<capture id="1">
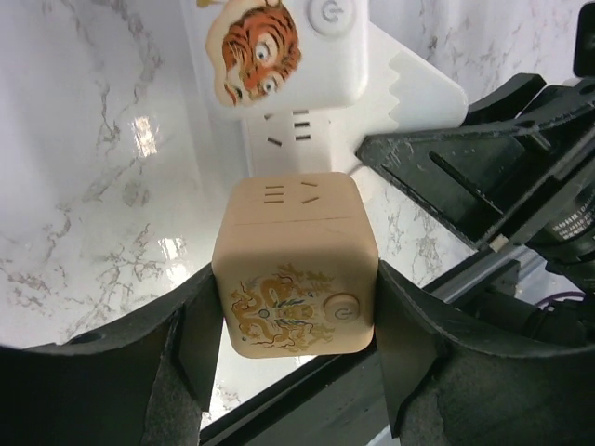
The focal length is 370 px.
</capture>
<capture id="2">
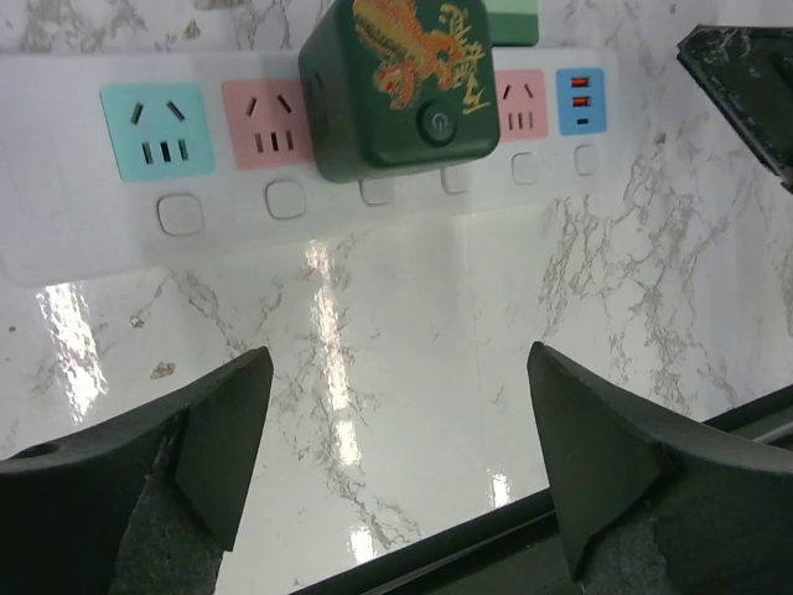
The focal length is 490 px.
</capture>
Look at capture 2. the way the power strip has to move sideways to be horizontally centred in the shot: right.
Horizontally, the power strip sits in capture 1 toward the right.
